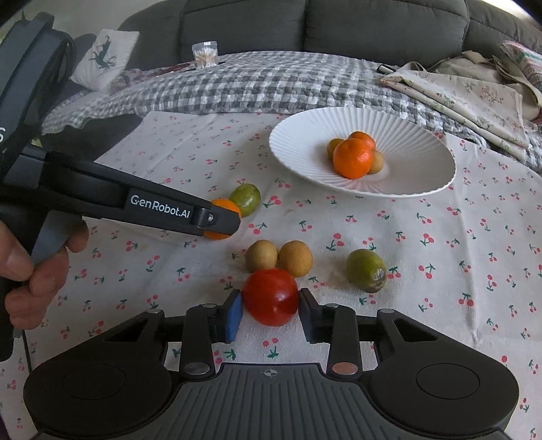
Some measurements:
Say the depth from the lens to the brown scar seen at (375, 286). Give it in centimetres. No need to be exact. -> Approximately 16 cm.
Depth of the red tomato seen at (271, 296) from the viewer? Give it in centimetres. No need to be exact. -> The red tomato seen at (271, 296) sits about 13 cm away.
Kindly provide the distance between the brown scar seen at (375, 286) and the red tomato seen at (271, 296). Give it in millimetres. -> About 78 mm, straight-line.
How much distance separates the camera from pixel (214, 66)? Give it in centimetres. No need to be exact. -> Its depth is about 55 cm.
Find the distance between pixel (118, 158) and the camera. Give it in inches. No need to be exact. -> 15 in.
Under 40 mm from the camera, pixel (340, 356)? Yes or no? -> No.
